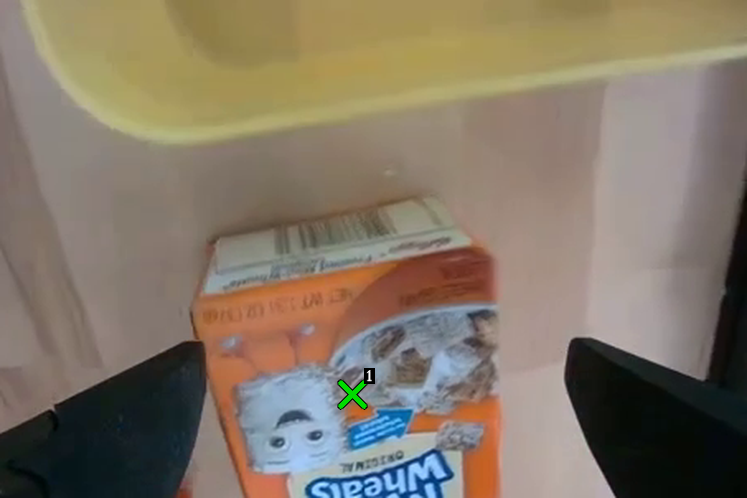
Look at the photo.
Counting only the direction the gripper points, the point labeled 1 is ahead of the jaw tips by 0.024 m.
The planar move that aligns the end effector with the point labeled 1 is 0.009 m left and 0.021 m down.
